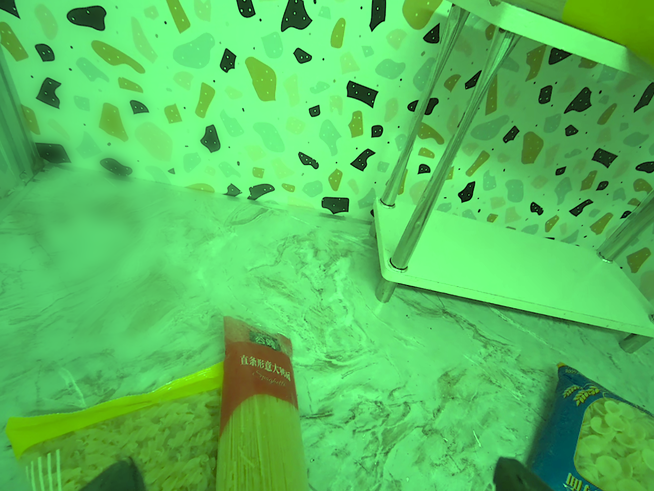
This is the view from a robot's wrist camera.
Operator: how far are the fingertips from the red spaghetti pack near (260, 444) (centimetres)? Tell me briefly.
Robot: About 21.3 cm from the red spaghetti pack near (260, 444).
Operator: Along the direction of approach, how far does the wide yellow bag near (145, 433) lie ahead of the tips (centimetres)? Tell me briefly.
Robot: Something like 14.7 cm.
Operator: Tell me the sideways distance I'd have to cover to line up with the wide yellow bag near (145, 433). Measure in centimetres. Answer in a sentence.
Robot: My estimate is 15.3 cm left.
